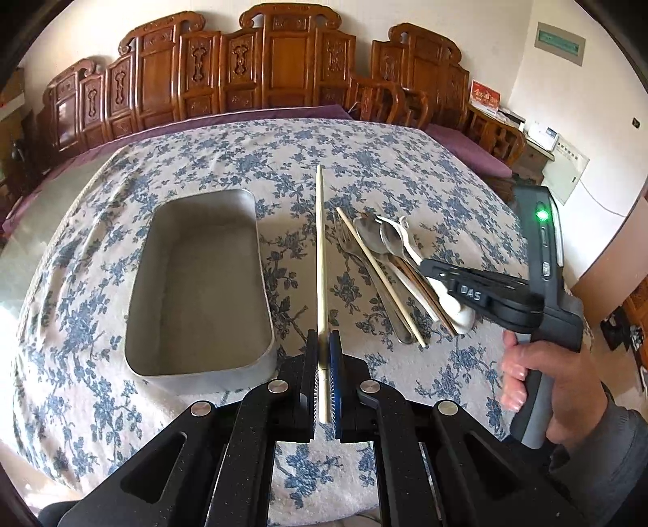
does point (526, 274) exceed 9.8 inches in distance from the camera yes
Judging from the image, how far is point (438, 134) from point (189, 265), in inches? ~49.6 inches
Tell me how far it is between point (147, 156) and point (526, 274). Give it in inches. ~32.5 inches
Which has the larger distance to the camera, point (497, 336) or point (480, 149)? point (480, 149)
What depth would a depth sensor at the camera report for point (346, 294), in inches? ~10.2 inches
